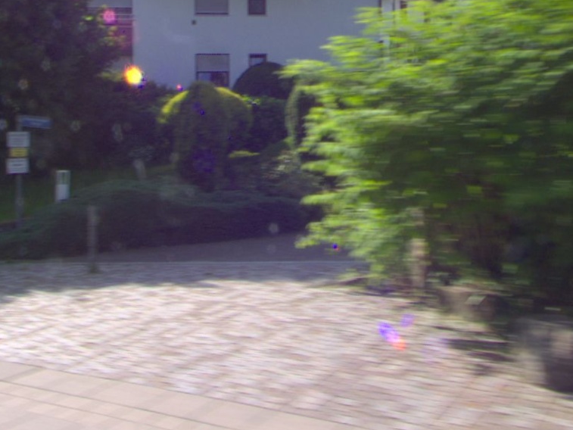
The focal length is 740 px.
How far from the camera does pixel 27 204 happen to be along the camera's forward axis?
1387cm

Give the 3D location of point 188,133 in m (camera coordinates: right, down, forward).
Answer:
(-1.95, -1.55, 14.58)

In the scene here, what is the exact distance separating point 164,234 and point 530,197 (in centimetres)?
787

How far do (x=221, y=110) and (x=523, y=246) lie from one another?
8668mm

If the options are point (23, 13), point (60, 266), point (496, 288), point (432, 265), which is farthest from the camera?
point (23, 13)

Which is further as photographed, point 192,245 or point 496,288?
point 192,245

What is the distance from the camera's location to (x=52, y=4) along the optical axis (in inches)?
634

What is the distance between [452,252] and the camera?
6.93 meters

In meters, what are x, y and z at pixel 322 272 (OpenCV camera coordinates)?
(0.41, 0.64, 8.97)

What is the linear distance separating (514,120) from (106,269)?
5980 millimetres

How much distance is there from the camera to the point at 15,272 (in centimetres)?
1001

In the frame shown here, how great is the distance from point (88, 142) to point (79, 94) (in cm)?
187

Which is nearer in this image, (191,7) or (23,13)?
(23,13)

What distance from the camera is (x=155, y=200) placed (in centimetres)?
1235

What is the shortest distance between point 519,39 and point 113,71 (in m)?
22.2

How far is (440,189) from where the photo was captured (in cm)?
622

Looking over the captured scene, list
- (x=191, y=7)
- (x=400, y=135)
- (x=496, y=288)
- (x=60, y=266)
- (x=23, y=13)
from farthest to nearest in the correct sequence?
(x=191, y=7) → (x=23, y=13) → (x=60, y=266) → (x=496, y=288) → (x=400, y=135)

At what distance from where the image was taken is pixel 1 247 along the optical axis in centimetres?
1186

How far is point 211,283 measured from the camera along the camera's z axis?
8.47m

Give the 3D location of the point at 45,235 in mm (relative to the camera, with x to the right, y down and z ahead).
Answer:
(-3807, 310, 11597)

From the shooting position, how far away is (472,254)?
23.6 feet

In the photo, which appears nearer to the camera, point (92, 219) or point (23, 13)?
point (92, 219)

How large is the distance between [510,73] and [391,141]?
1.28 m
